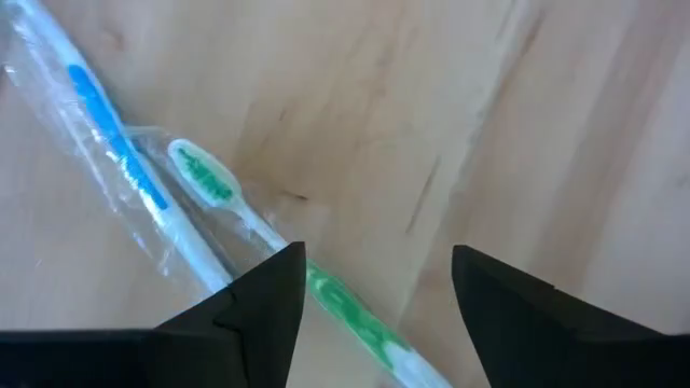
**Question:** How would you describe where the green-bristled toothbrush at 228,199 is, relative to the fingers, on all three gripper axes?
**Answer:** Move 5.8 cm left, 0.7 cm up and 3.4 cm forward.

**Question:** The blue handle at 102,112: lateral and vertical shift needed to align the TCP?
**Answer:** 9.9 cm left and 4.1 cm up.

**Question:** How far past the fingertips, in the pointing direction, is the blue handle at 102,112?
**Answer:** 3.1 cm forward.

